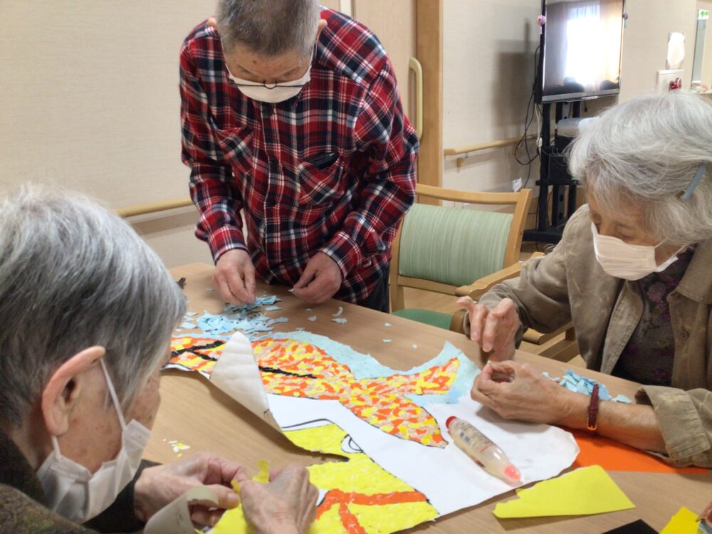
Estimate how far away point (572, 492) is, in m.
0.932
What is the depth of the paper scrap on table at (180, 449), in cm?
110.7
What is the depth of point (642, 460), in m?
1.047
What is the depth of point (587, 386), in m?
1.253
